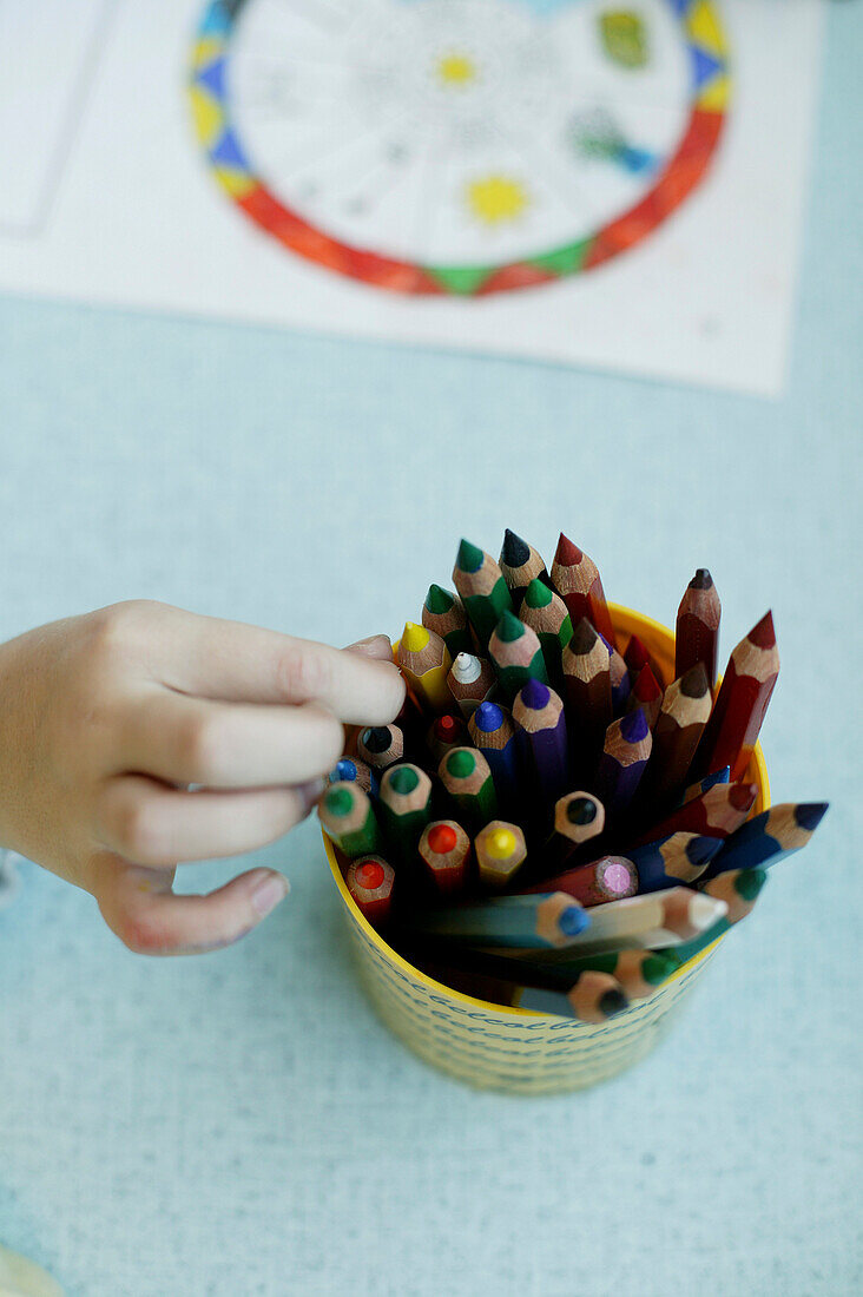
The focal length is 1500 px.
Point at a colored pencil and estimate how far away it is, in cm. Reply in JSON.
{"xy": [551, 973], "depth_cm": 24.6}
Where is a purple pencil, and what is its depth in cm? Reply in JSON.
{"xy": [544, 738], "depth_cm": 24.6}
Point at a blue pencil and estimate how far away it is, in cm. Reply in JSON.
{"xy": [769, 837], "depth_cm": 23.7}
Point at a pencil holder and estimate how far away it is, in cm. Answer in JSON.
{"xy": [522, 1033], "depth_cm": 26.1}
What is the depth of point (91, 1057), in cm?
32.6
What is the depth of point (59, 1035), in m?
0.328
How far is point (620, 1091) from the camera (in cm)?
32.3
